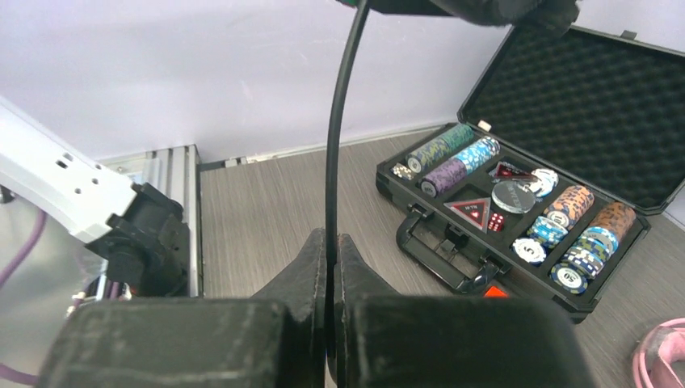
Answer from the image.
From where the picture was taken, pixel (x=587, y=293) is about 39.6 cm away.
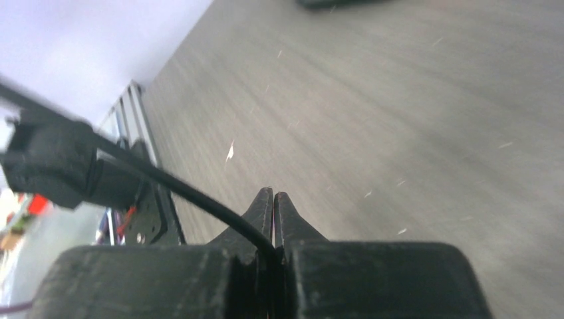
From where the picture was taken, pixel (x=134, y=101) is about 55.9 cm away.
